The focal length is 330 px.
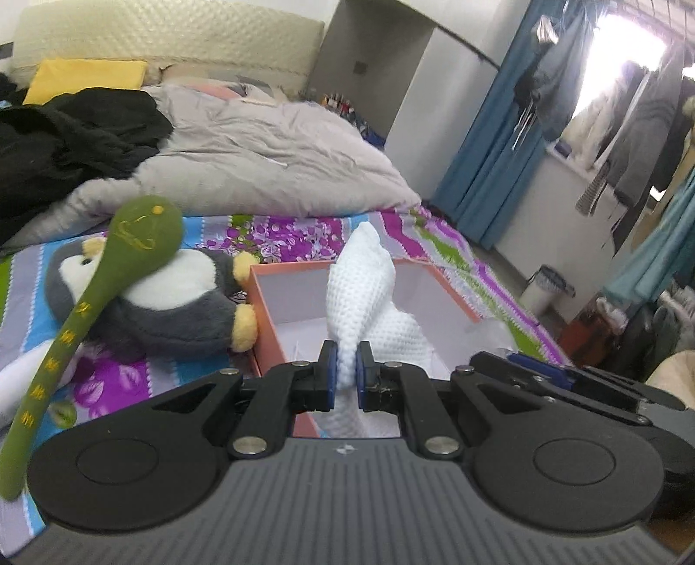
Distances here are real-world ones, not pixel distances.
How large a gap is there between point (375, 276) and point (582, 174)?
7.338 ft

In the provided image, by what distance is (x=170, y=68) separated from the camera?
4.037 ft

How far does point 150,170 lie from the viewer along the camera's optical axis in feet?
1.680

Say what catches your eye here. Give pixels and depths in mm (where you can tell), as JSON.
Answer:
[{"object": "long green plush", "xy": [143, 234], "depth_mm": 328}, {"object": "grey duvet", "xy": [269, 152]}, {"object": "white knitted cloth", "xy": [365, 278], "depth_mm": 164}, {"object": "yellow pillow", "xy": [87, 78]}, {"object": "flowered bedsheet", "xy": [303, 234], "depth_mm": 649}, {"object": "orange box", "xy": [439, 286], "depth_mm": 526}]

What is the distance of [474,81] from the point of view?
181.5cm

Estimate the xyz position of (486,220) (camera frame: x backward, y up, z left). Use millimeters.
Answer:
(-2193, 381, -1018)

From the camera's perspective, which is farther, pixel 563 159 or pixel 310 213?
pixel 563 159

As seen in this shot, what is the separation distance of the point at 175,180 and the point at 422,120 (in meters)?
1.760

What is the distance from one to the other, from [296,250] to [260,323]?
0.280 metres

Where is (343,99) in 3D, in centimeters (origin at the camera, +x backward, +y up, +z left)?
(-192.0, 113.7, 1.9)

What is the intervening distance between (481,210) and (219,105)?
1891mm

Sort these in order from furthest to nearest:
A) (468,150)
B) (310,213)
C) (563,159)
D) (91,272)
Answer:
1. (468,150)
2. (563,159)
3. (310,213)
4. (91,272)

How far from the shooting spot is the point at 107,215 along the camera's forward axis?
1.458 feet

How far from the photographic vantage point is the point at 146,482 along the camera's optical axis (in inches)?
1.64

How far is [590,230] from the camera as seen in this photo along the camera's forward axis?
1688 mm

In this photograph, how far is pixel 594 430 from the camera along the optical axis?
0.172ft

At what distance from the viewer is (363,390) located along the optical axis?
0.335ft

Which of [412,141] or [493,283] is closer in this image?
[493,283]
